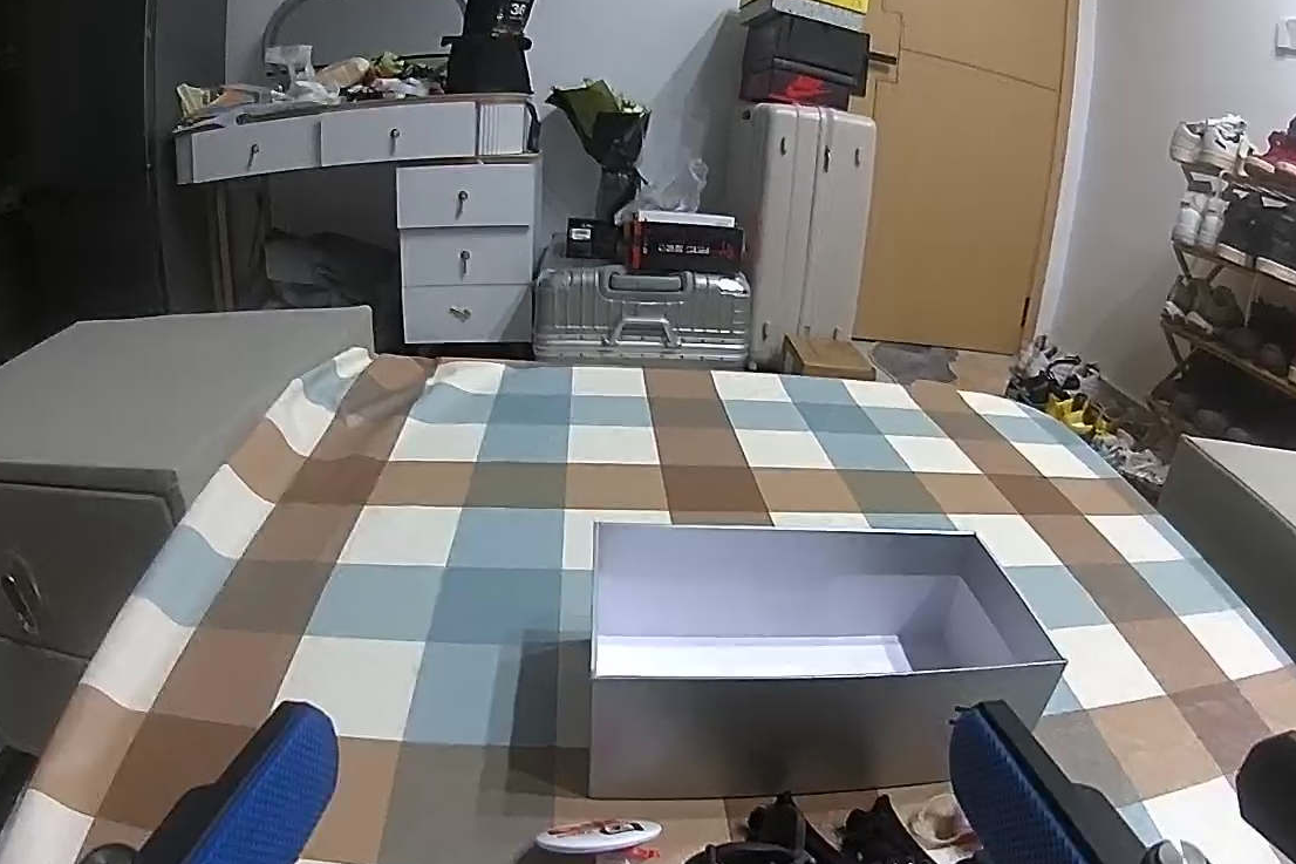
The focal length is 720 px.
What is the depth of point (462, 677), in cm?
31.0
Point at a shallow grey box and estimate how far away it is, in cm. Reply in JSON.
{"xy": [832, 691], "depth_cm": 23.5}
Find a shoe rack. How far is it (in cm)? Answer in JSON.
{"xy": [1191, 341], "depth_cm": 135.8}
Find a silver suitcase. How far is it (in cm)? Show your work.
Position in the image: (598, 310)
Edges: (534, 302), (750, 312)
Span in the image = sqrt((750 - 534)^2 + (312 - 302)^2) = 216 px
Physical span: about 47.0 cm
Depth = focal length * physical span / span in the image = 720 * 47.0 / 216 = 156.7 cm
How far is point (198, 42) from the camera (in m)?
1.459
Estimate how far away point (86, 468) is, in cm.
36.3
